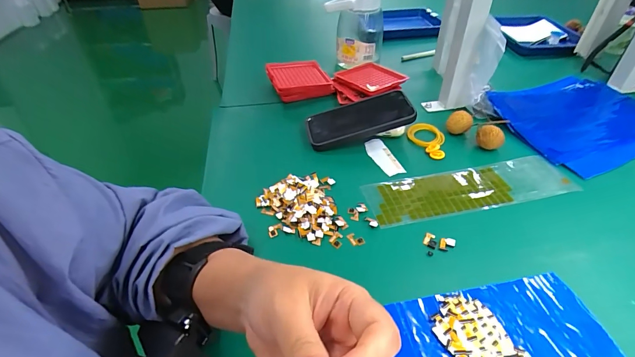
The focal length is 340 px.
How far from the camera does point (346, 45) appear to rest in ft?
2.103

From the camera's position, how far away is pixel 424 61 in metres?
0.720

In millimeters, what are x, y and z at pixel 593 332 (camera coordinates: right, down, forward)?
(244, 136, 297)

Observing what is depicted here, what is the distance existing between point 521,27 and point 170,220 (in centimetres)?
98.5

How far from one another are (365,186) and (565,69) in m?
0.563

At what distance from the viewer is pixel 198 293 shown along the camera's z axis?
0.247 meters

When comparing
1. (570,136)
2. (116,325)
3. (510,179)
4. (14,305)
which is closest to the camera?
(14,305)

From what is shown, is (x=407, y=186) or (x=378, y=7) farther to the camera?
(x=378, y=7)

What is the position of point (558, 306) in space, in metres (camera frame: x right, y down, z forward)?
(0.225, 0.119, 0.314)

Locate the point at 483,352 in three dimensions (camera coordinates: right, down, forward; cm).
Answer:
(13.9, 14.6, 28.2)

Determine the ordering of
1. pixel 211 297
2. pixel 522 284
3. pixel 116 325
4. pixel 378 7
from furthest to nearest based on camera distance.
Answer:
pixel 378 7 > pixel 522 284 > pixel 116 325 > pixel 211 297

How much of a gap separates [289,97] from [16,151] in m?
0.412

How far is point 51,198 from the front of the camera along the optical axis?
21.5 cm

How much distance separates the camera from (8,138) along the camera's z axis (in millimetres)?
221

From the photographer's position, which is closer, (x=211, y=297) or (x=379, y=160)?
(x=211, y=297)

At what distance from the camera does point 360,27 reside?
70.0cm

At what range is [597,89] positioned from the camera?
24.04 inches

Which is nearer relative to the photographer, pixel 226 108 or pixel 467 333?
pixel 467 333

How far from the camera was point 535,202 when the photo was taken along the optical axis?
415 mm

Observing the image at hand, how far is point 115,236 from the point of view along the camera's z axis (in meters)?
0.276

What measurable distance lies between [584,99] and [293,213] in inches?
22.22

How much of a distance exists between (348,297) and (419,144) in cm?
37.1

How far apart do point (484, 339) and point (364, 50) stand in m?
0.532
